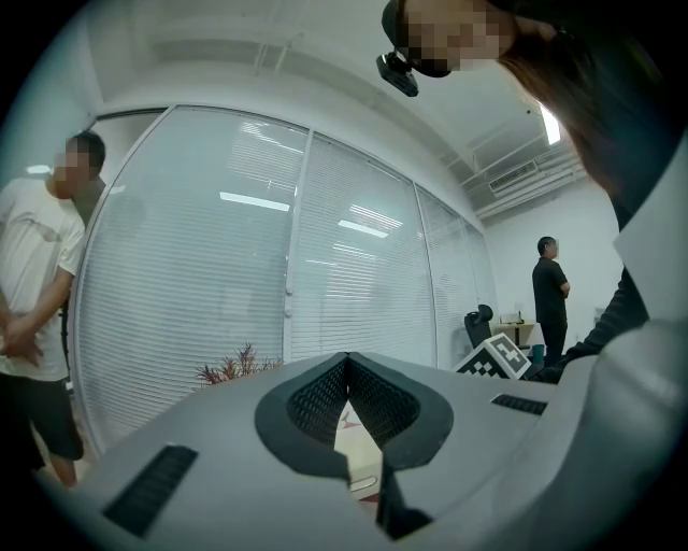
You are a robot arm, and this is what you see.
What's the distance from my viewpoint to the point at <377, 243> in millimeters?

1004 mm

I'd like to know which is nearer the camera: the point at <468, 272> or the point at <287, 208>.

The point at <287, 208>

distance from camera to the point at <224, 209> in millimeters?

605 mm

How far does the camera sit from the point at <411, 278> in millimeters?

1098 mm

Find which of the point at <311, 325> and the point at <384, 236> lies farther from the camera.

The point at <384, 236>

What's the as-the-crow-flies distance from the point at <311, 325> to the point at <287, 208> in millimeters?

586 mm

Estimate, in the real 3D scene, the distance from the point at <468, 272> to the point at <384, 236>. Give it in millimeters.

1375 mm

